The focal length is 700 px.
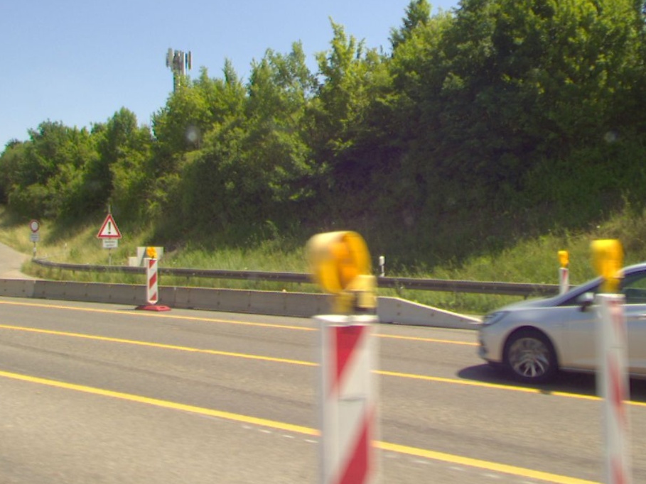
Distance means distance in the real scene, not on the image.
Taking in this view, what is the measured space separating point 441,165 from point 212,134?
15437 mm

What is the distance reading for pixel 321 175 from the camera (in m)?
31.1

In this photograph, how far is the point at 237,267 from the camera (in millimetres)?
24802

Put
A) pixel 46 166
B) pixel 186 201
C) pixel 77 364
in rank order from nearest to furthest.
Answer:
pixel 77 364
pixel 186 201
pixel 46 166

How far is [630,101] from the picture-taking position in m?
23.5

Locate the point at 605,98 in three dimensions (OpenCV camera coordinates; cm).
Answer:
(951, -466, 2314)

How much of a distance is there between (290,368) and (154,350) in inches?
102

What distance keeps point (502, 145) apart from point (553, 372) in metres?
17.9

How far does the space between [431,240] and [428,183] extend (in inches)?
144

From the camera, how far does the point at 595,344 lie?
765 cm

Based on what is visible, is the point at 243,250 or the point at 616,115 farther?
the point at 243,250

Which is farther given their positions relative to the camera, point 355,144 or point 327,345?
point 355,144

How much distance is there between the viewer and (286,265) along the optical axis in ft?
89.9

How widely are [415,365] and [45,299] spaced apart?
48.0 feet

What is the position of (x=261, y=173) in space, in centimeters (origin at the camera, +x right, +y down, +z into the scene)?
(-298, -322, 3414)

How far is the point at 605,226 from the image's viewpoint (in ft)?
71.0

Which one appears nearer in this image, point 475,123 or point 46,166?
point 475,123

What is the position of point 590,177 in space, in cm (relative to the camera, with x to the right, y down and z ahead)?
(931, -216, 2386)

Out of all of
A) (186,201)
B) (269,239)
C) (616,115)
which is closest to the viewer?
(616,115)

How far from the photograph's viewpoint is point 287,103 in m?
31.4

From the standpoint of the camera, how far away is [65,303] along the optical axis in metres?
19.4

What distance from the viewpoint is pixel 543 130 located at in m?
24.7

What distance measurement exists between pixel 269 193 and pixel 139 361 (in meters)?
24.5
